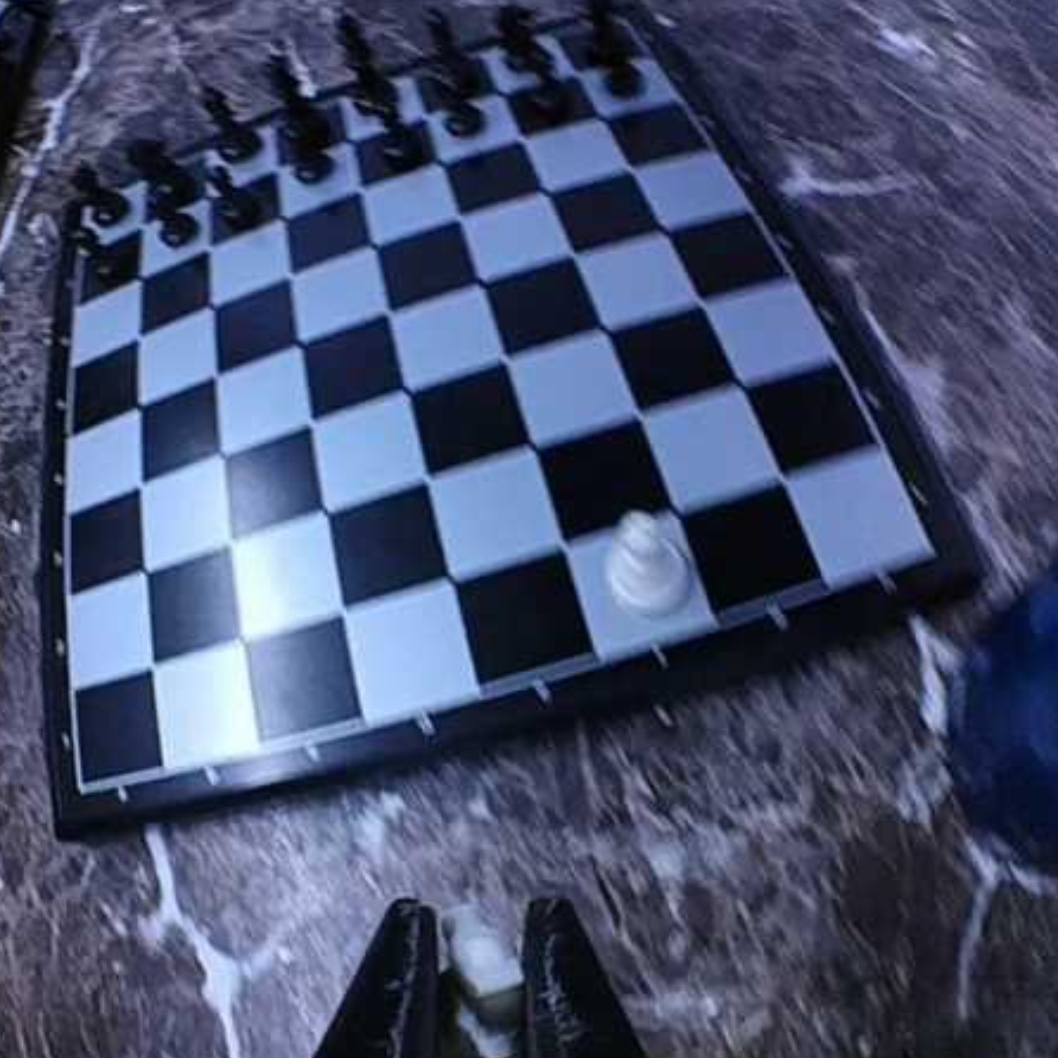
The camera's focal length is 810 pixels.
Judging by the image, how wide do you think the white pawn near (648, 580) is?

2.4cm

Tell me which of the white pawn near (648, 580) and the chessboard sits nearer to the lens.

the white pawn

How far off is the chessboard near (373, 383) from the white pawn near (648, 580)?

10.6cm

